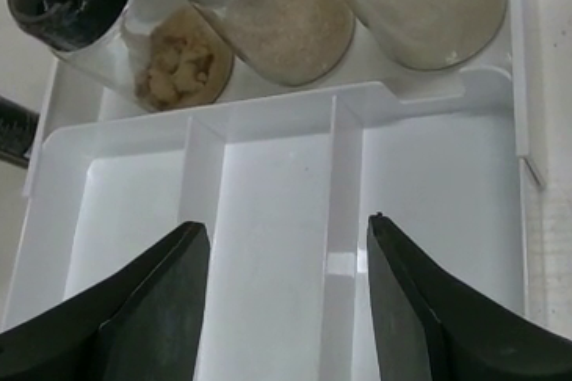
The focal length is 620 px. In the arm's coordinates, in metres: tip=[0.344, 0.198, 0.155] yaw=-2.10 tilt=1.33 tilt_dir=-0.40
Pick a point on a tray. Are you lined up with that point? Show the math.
Tray: at (118, 226)
Going straight down, the gripper lands at: (446, 314)
Error right in the image ≈ -0.183 m
Error up in the image ≈ 0.065 m
Image right, in the arm's axes = (cos(yaw), sin(yaw)) = (cos(-2.10), sin(-2.10)) = (-0.505, -0.863)
Image up, in the arm's axes = (-sin(yaw), cos(yaw)) = (0.863, -0.505)
Move = error right × image right + error up × image up = -0.183 × (-0.505, -0.863) + 0.065 × (0.863, -0.505) = (0.149, 0.125) m
Goal = tip + move = (0.344, 0.198) + (0.149, 0.125) = (0.493, 0.323) m
Distance to move = √(0.149² + 0.125²) = 0.194 m
Lined up (within 0.02 m)? 0.194 ≥ 0.02, so no
